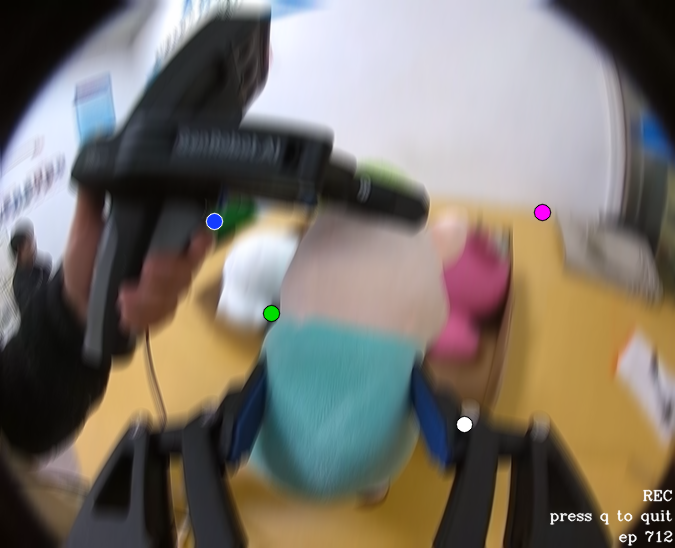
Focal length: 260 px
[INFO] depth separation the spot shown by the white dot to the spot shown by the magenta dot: 578 mm.
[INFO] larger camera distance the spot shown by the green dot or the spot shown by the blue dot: The spot shown by the blue dot.
